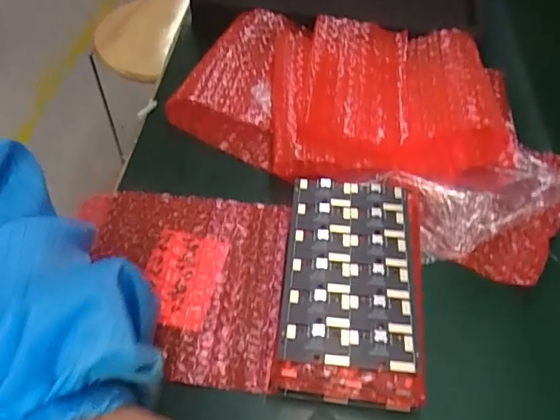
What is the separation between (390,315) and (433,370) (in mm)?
125

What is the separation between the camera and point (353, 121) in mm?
393

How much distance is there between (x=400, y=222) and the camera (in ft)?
1.105

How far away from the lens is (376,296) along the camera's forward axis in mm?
301

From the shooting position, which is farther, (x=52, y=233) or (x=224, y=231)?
(x=224, y=231)

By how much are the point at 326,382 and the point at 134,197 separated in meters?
0.202

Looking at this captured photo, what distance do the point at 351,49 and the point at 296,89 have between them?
6.9cm

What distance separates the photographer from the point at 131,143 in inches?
63.48

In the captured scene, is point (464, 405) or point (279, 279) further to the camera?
point (464, 405)

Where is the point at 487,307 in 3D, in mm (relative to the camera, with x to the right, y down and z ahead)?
(150, 70, 359)

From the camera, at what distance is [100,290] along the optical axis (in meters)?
0.227

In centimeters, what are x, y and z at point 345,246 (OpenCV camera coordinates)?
(4.3, 2.4, 32.6)

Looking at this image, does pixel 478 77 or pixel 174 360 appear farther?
pixel 478 77

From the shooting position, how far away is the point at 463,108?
0.378 m

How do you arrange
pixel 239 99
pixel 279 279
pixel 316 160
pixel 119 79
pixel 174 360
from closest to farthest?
pixel 174 360
pixel 279 279
pixel 316 160
pixel 239 99
pixel 119 79

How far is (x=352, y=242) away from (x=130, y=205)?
169 millimetres

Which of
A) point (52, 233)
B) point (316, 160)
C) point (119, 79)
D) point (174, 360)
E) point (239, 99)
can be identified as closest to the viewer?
point (52, 233)

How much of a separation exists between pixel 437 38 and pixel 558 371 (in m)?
0.291

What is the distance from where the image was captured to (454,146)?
0.379 meters

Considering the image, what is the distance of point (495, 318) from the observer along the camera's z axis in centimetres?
36.1

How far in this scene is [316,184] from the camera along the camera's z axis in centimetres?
35.6

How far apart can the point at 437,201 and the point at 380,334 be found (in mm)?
126

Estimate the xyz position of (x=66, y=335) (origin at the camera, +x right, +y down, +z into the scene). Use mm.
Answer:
(-93, 55, 217)
